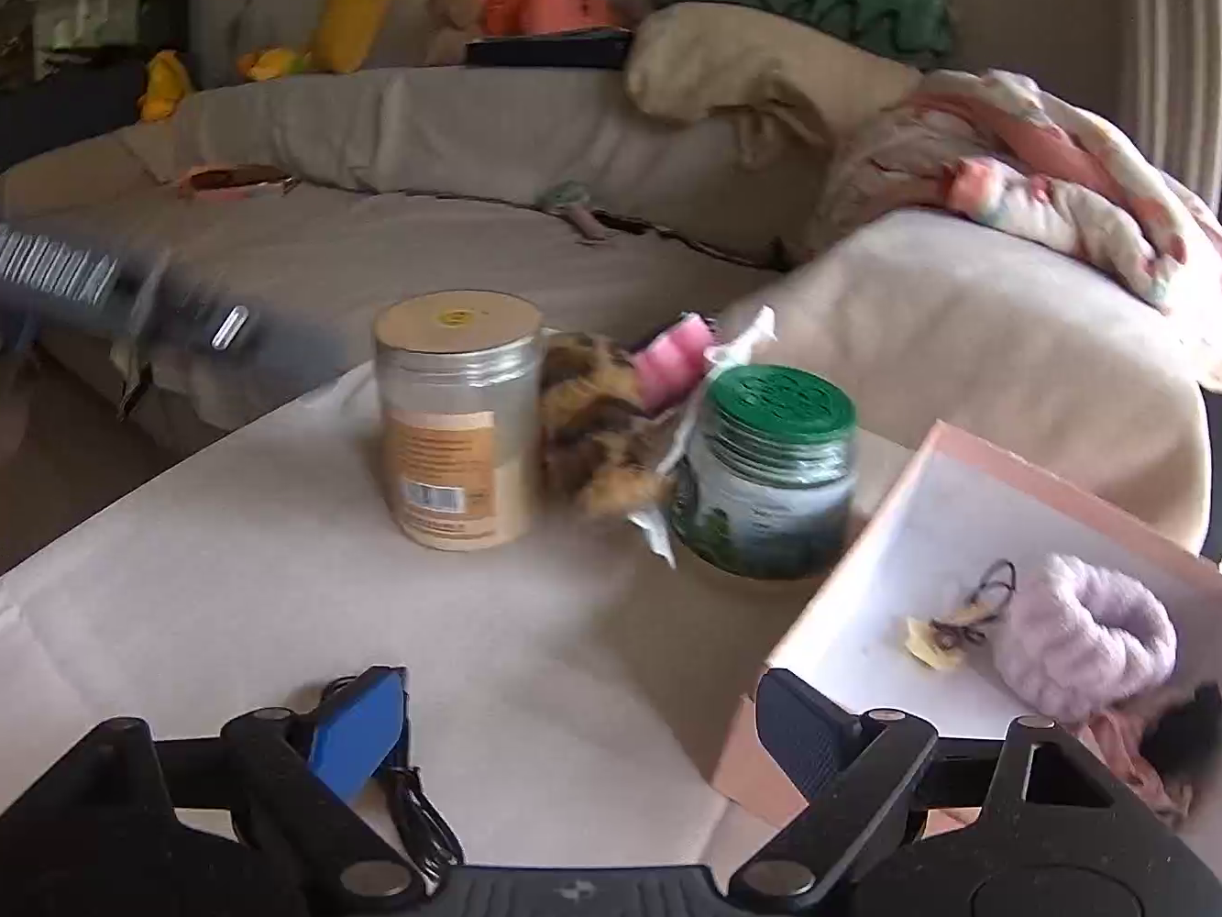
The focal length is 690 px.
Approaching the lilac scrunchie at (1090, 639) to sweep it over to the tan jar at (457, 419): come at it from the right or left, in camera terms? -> right
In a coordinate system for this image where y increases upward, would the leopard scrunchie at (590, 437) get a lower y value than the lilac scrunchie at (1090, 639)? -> no
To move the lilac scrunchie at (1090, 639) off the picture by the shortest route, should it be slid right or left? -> right
